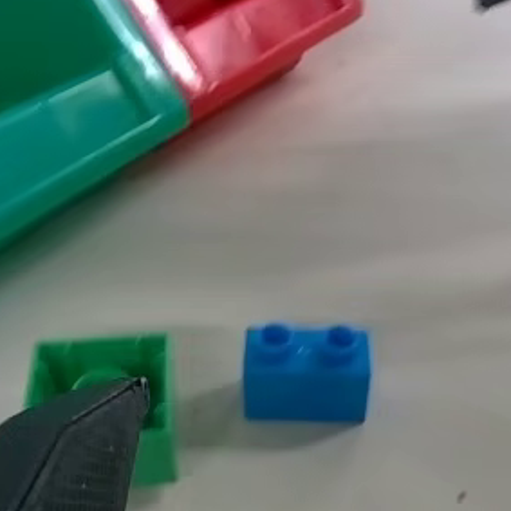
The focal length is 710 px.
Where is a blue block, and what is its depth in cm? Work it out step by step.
Position in the image: (307, 376)
Edge pixels: (244, 371), (370, 375)
Size in the image = √((370 − 244)² + (375 − 371)²) = 126 px
Physical size ≈ 3.0 cm
Distance = focal length × physical size / size in the image = 710 × 3.0 / 126 = 16.9 cm
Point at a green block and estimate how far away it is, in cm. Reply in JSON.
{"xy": [67, 367], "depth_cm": 16.7}
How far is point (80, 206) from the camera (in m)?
0.24
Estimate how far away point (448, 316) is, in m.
0.21
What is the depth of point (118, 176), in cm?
25.6
